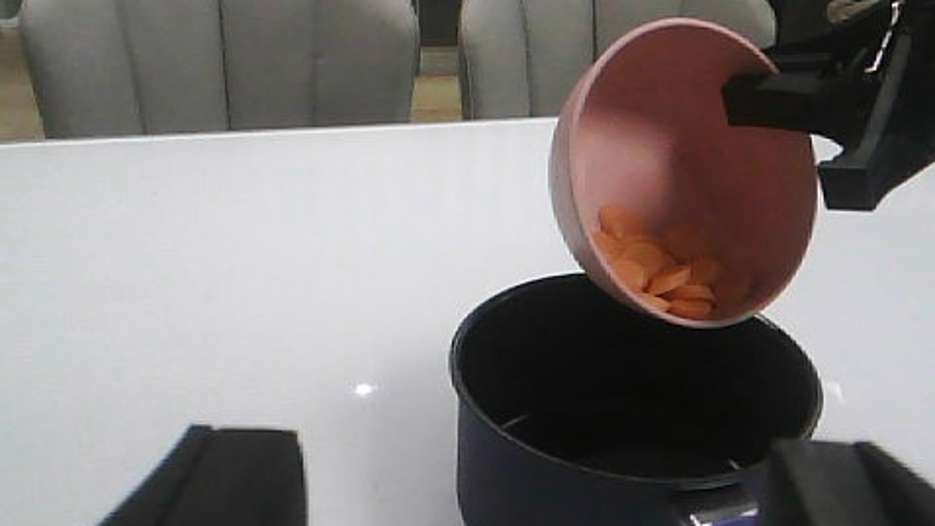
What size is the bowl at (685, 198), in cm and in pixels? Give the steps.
True size ≈ 12.5 cm
Opposite edges: (614, 46), (752, 314)
Size in the image = √((752 - 614)² + (314 - 46)²) = 301 px
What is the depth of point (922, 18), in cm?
36.2
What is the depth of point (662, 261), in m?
0.424
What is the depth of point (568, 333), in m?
0.512
